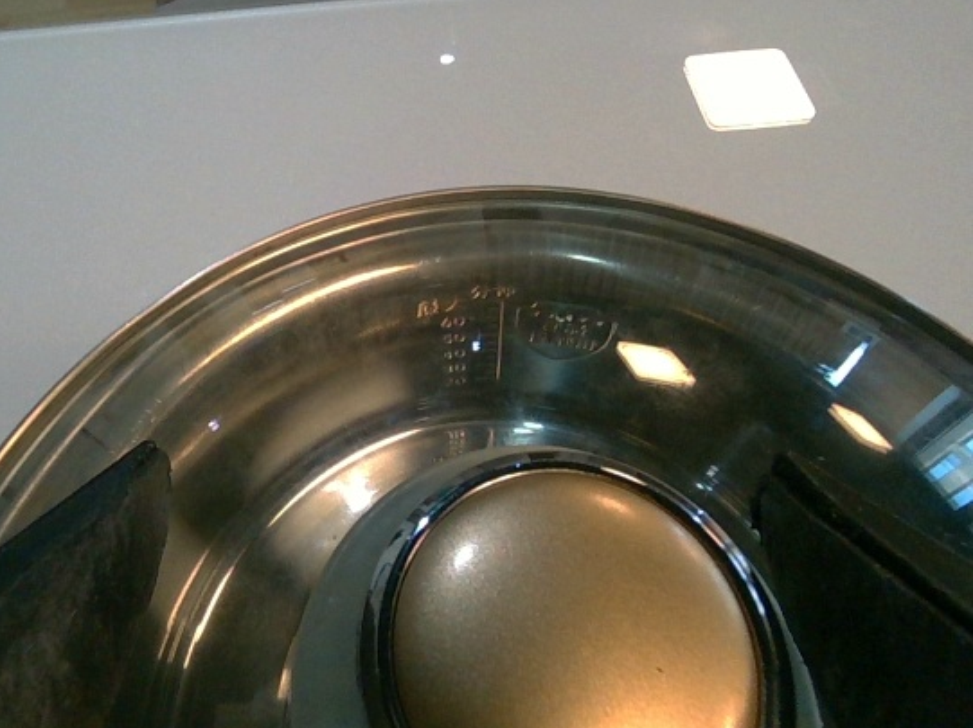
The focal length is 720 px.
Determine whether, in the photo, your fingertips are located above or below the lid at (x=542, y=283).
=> Below
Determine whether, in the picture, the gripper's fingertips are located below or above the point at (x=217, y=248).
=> Below
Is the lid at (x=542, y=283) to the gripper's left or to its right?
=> Right
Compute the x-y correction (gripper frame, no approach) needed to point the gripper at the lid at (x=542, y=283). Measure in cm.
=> Right by 3.2 cm; down by 2.0 cm
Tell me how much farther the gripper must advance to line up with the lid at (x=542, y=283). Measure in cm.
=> Approximately 9.9 cm
